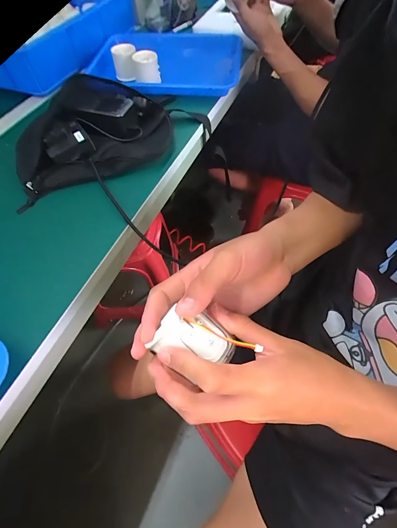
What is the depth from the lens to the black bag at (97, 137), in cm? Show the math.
Opposite edges: (16, 169), (168, 112)
True span parallel to the image plane ≈ 28.3 cm
Apparent span = √((168 - 16)² + (169 - 112)²) = 162 px
Focal length ≈ 270 px
Depth = focal length · true span / apparent span = 270 · 28.3 / 162 = 47.2 cm
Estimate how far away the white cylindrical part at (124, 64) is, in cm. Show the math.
Opposite edges: (123, 43), (123, 82)
True span parallel to the image plane ≈ 8.8 cm
Apparent span = 82 - 43 = 39 px
Depth = focal length · true span / apparent span = 270 · 8.8 / 39 = 60.9 cm
